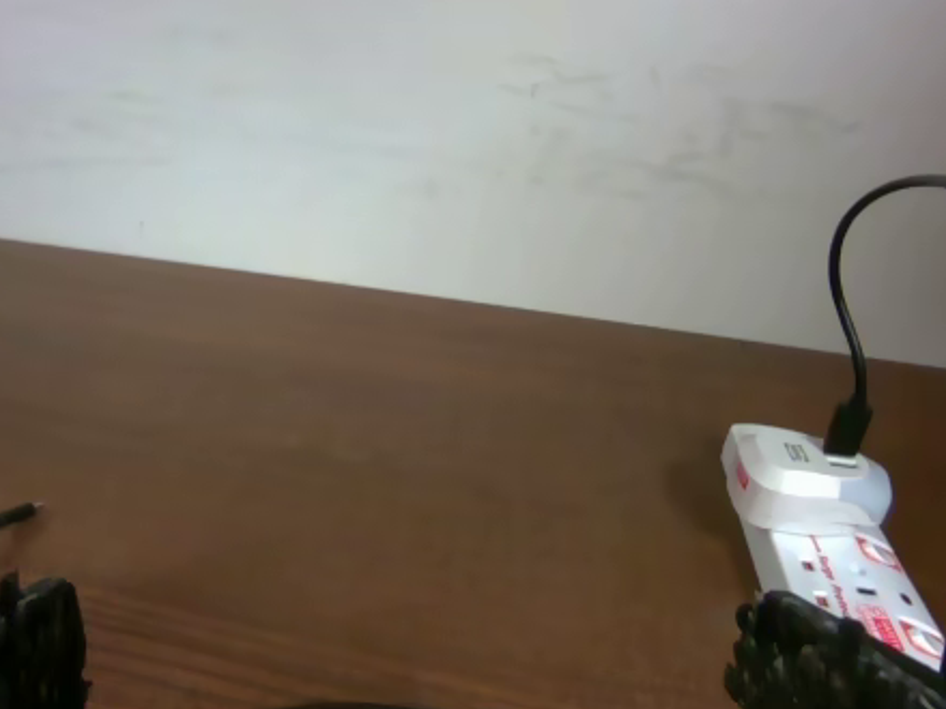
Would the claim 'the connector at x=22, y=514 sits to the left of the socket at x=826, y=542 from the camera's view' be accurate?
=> yes
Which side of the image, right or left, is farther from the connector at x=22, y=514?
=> right
